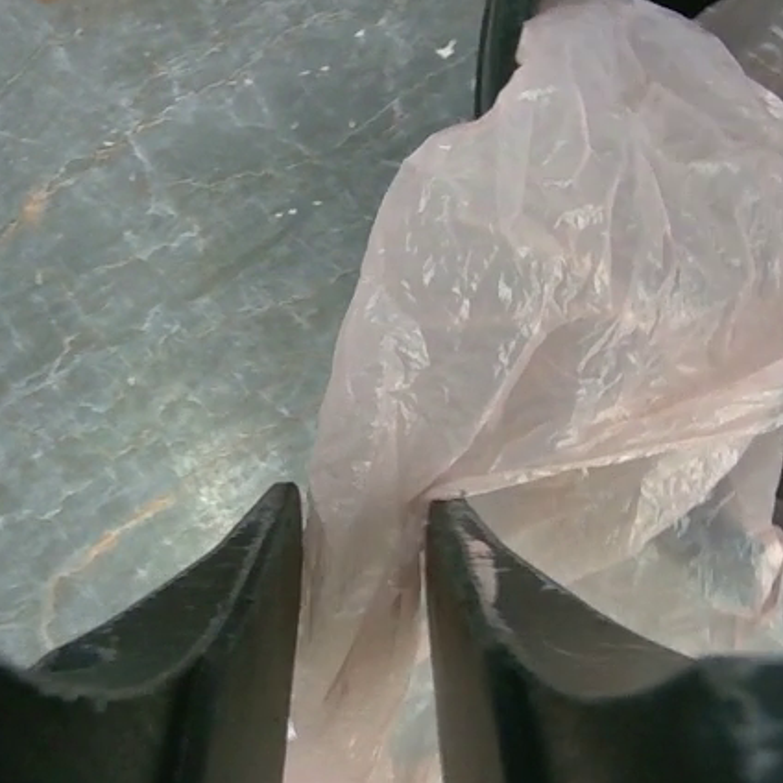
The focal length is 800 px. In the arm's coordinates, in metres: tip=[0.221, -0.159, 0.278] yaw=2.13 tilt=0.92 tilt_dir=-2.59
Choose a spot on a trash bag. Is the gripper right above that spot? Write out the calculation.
Trash bag: pixel (774, 224)
Spot straight below the gripper: (360, 500)
Gap right in the picture ≈ 0.083 m
Gap up in the picture ≈ 0.054 m
Picture right, in the arm's axes = (cos(yaw), sin(yaw)) = (cos(2.13), sin(2.13)) = (-0.531, 0.848)
Picture up, in the arm's axes = (-sin(yaw), cos(yaw)) = (-0.848, -0.531)
Move = gap right * picture right + gap up * picture up = 0.083 * (-0.531, 0.848) + 0.054 * (-0.848, -0.531) = (-0.090, 0.042) m
Goal = tip + move = (0.221, -0.159) + (-0.090, 0.042) = (0.131, -0.117) m
Distance to move = sqrt((-0.090)^2 + 0.042^2) = 0.099 m
Lined up (within 0.02 m)? 0.099 >= 0.02, so no
